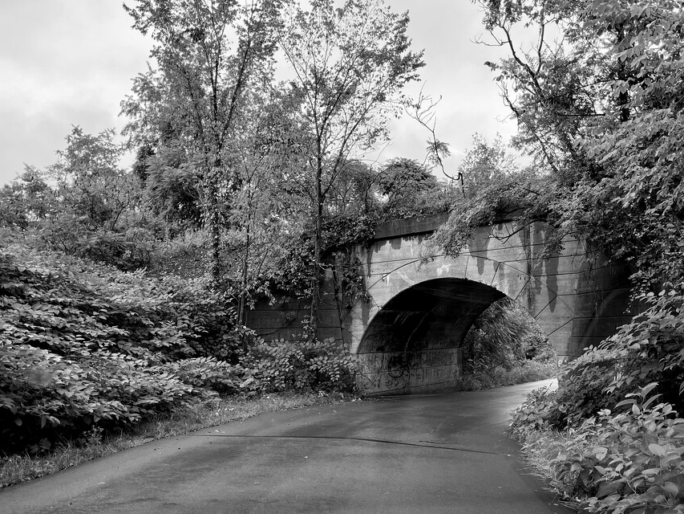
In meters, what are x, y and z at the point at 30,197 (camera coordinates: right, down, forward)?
(-9.80, -1.88, 18.47)

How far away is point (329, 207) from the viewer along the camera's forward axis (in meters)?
12.8

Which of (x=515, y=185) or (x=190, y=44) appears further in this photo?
(x=190, y=44)

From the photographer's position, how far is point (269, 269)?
12.2m

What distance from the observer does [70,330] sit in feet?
26.8

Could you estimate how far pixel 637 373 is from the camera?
4.92m

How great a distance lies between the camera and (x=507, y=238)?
965 cm

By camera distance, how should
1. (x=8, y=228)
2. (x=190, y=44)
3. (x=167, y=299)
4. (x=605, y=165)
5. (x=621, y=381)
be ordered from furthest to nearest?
(x=8, y=228) → (x=190, y=44) → (x=167, y=299) → (x=605, y=165) → (x=621, y=381)

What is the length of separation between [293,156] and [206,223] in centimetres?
240

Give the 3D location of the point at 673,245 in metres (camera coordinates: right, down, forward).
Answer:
(3.80, -0.13, 6.37)

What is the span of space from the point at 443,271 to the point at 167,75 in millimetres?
7772

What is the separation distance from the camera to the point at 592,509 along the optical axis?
3544 mm

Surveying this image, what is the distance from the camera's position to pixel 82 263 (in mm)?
11057

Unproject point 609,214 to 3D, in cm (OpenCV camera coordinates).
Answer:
(344, -54, 722)

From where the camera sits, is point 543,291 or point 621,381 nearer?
point 621,381

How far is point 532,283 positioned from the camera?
9.31 metres

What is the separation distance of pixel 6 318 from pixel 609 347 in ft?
23.5

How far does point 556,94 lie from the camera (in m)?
7.90

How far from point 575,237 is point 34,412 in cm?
690

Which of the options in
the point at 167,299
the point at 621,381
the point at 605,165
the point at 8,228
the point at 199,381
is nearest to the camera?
the point at 621,381

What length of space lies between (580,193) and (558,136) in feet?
4.12

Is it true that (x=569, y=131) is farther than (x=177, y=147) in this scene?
No

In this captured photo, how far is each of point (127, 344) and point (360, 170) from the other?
5.86 meters
